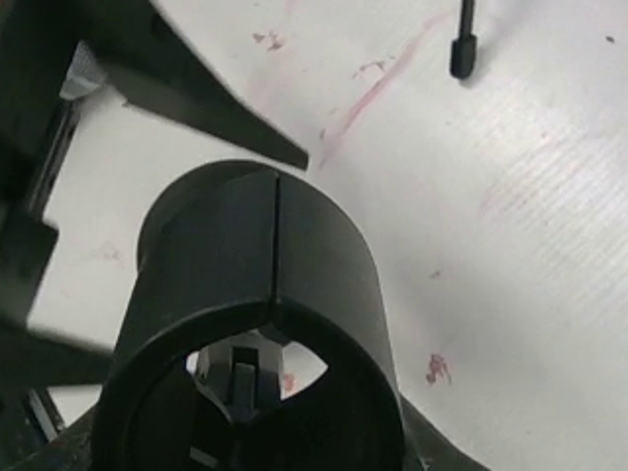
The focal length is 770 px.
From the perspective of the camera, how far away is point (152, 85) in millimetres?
257

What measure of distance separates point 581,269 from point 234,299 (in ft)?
1.000

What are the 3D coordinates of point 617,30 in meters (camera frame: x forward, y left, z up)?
(0.390, -0.148, 0.100)

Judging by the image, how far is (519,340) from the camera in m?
0.382

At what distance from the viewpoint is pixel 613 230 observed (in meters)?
0.371

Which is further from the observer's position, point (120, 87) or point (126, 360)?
point (120, 87)

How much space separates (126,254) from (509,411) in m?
0.279

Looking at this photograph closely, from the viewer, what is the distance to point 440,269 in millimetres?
411

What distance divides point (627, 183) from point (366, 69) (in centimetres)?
16.3

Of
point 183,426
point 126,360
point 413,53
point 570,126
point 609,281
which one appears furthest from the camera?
point 413,53

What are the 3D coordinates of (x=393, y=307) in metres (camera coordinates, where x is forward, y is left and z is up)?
(0.419, -0.043, -0.039)

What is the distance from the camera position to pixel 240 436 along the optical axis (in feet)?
0.471

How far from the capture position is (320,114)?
0.468 m

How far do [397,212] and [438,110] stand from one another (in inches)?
2.34

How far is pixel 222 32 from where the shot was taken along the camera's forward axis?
0.520 metres

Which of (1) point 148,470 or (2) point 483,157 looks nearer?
(1) point 148,470

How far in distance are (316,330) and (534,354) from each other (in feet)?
0.967

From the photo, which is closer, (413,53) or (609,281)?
(609,281)

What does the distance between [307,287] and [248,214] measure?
22 millimetres

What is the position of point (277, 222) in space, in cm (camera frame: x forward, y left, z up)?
(12.3, 0.6, 0.2)

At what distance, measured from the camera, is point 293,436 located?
140 mm

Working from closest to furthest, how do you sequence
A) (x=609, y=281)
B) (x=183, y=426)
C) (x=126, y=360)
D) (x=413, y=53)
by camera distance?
(x=126, y=360)
(x=183, y=426)
(x=609, y=281)
(x=413, y=53)

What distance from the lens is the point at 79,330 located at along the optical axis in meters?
0.534
